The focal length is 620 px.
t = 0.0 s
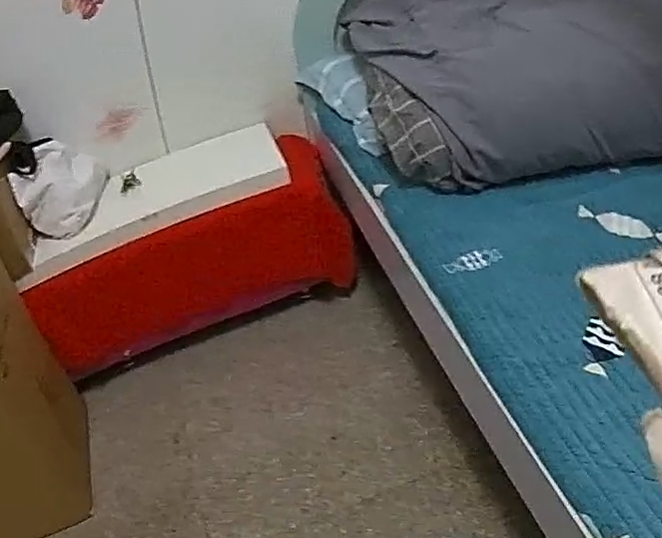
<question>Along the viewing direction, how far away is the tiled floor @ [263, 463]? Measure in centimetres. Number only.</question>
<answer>123.2</answer>
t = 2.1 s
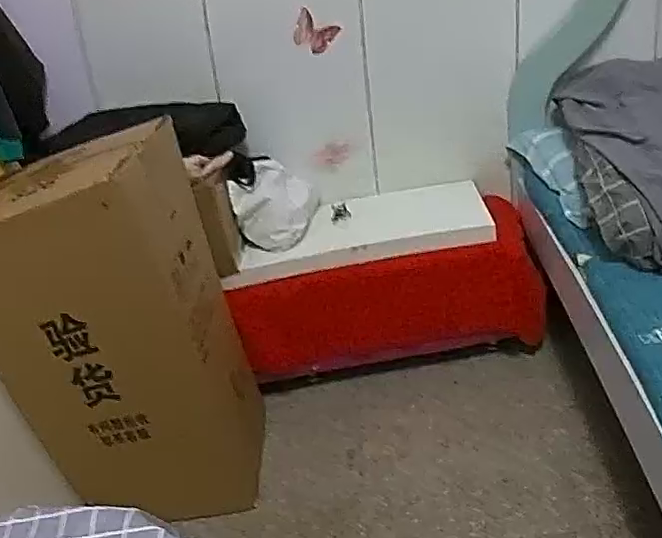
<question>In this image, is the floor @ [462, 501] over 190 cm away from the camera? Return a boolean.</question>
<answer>False</answer>
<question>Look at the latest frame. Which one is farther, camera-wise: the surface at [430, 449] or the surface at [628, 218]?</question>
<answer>surface at [430, 449]</answer>
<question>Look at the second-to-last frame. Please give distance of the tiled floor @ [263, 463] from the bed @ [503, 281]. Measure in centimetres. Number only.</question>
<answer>64.6</answer>
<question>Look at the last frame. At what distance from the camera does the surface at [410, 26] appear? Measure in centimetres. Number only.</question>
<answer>150.4</answer>
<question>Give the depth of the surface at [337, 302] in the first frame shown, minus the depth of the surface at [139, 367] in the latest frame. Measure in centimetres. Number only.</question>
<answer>41.5</answer>
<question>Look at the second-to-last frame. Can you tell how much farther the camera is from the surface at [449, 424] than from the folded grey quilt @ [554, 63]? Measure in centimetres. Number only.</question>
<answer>18.6</answer>
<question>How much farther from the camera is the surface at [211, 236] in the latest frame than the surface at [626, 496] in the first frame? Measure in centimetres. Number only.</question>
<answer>86.1</answer>
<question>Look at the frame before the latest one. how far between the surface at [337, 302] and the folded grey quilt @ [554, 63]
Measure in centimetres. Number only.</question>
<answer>80.6</answer>
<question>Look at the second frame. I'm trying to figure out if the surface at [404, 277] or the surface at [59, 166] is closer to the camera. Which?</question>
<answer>surface at [59, 166]</answer>
